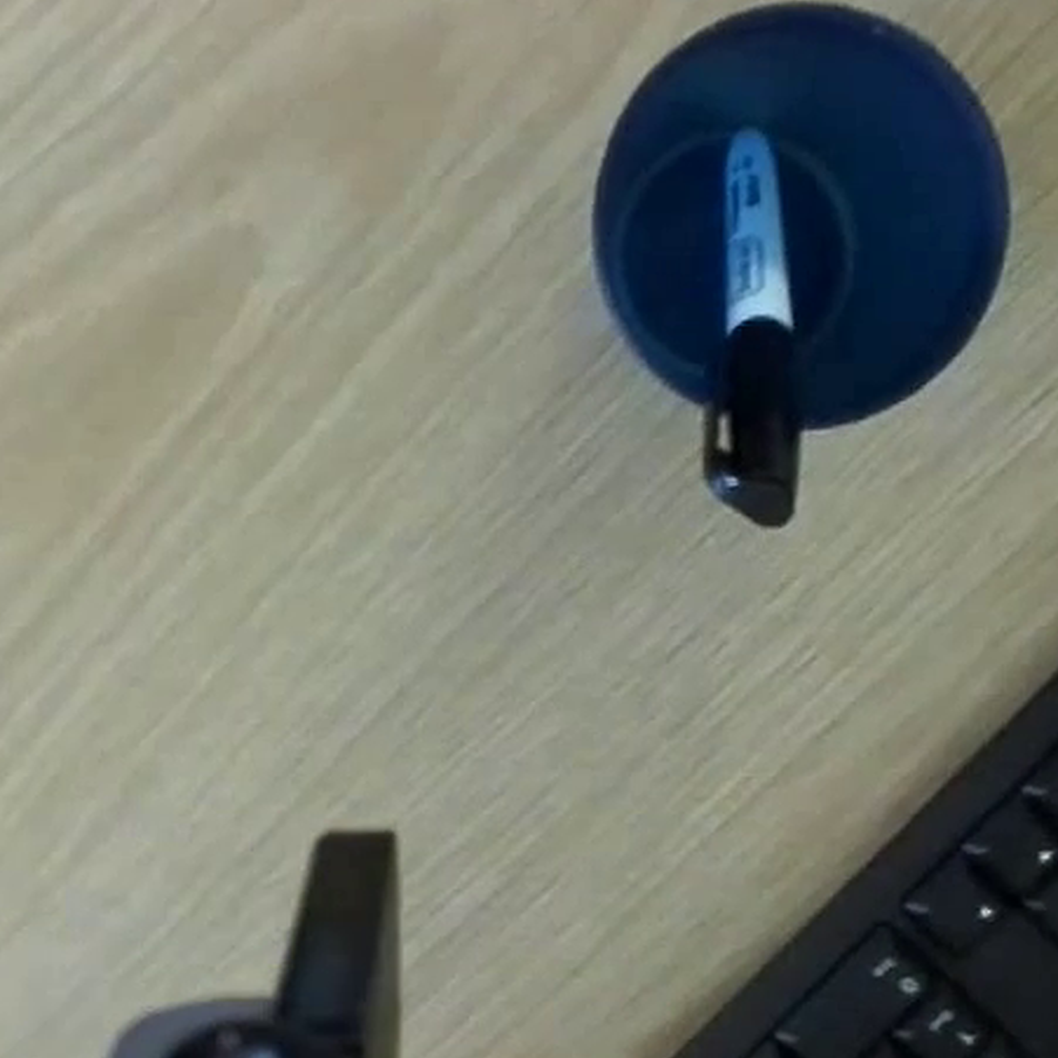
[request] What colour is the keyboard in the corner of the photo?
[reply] The keyboard is black.
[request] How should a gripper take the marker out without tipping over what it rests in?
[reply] Grip it gently by the end that sticks out over the rim and lift it slowly upward.
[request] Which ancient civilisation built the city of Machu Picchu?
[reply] The Inca
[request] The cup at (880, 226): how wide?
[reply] Around 7.5 cm.
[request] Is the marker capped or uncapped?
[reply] The marker is capped.
